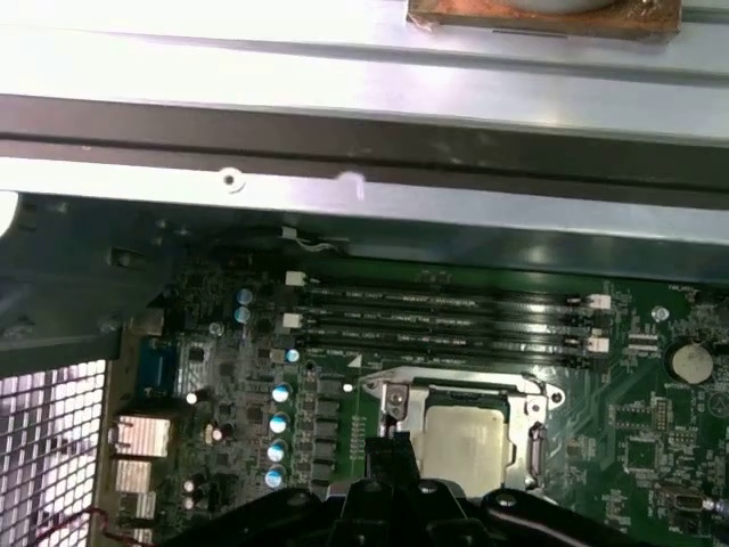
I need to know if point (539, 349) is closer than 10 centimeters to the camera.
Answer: Nope.
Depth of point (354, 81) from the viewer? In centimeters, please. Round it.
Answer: Somewhere near 26 centimeters.
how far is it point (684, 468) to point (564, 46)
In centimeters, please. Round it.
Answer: Approximately 24 centimeters.
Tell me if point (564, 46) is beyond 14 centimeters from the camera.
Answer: Yep.
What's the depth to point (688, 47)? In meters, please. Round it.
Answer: I'd estimate 0.26 meters.
